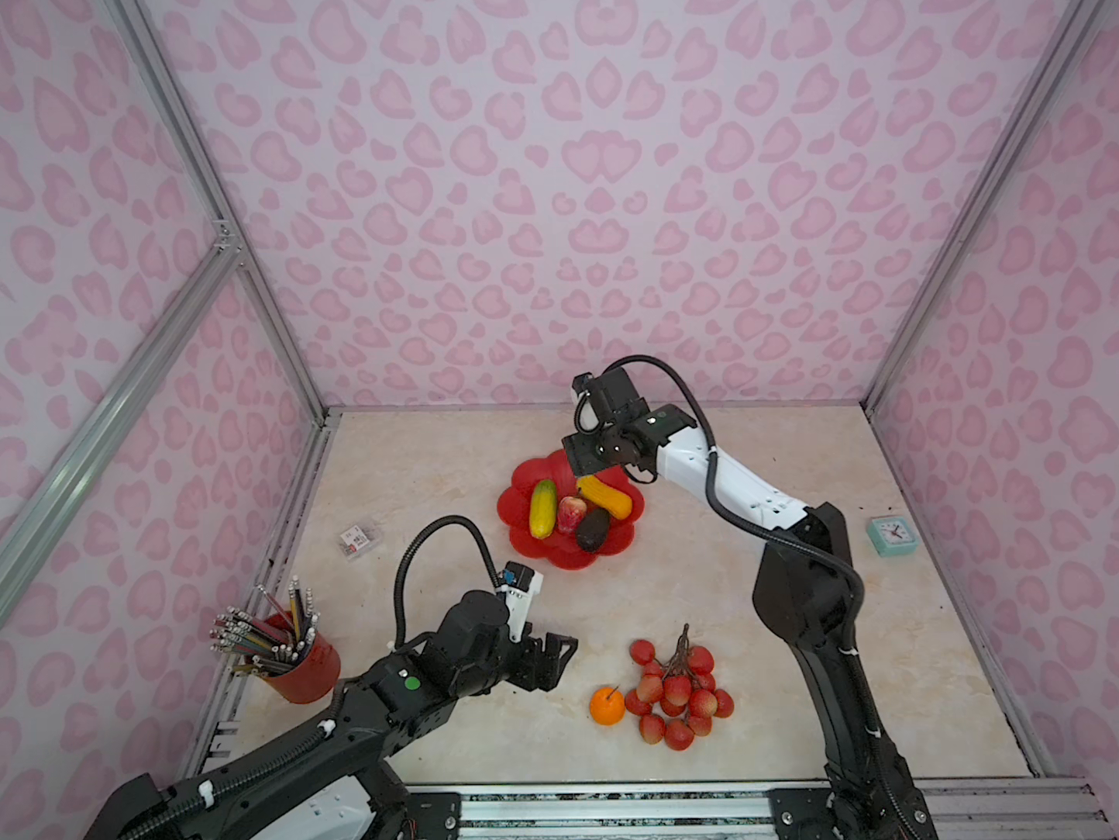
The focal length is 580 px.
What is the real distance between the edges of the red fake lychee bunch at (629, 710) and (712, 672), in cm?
13.2
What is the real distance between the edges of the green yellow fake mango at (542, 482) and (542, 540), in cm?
10.6
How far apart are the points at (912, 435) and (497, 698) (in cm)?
93.5
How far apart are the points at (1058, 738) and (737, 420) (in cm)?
70.6
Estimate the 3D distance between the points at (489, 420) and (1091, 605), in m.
1.013
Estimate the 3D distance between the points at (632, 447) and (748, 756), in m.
0.475
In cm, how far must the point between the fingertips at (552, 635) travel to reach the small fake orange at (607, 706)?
12.6
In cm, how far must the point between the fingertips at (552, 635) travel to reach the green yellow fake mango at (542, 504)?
26.9
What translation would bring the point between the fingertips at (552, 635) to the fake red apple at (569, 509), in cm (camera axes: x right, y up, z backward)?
2.6, 15.5, -20.8
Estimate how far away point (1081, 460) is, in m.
0.792
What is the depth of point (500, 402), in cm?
126.1
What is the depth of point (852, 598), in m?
0.608
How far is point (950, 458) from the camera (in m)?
1.040
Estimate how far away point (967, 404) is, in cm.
100.0
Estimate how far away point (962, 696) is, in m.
0.852
